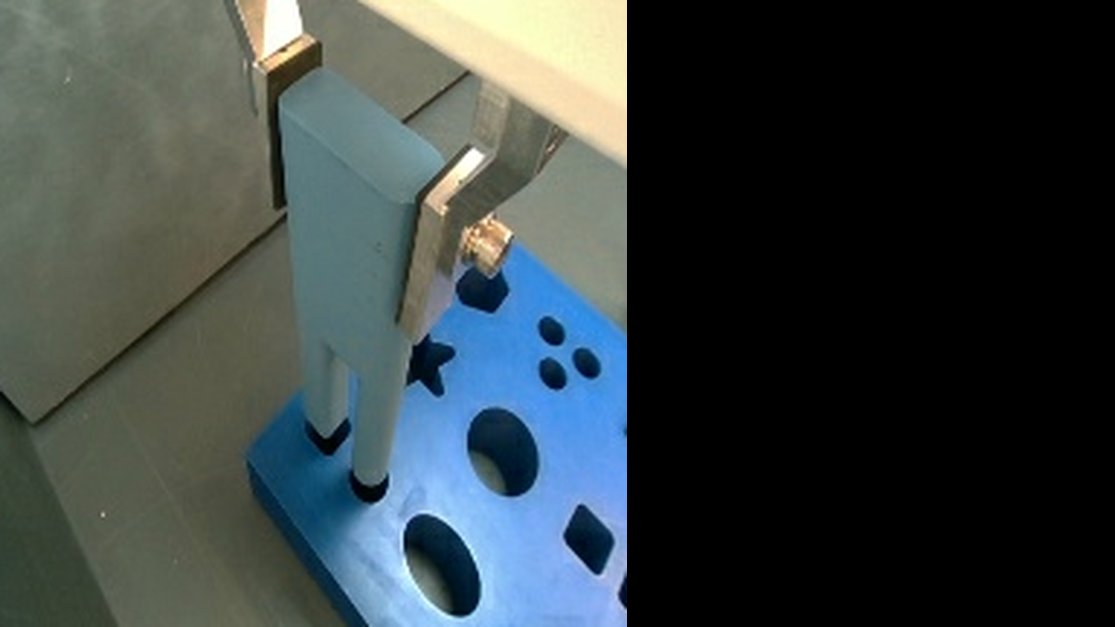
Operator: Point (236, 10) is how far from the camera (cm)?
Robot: 12.5 centimeters
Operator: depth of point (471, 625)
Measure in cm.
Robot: 22.4 centimeters
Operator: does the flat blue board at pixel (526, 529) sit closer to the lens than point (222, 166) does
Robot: yes
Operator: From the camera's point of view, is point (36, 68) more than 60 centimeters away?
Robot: no
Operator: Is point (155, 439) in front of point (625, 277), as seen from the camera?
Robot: yes
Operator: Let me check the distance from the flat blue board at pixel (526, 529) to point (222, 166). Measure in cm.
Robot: 28.9 centimeters
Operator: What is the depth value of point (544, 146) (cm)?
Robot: 9.0 centimeters
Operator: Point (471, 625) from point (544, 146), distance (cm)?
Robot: 19.9 centimeters
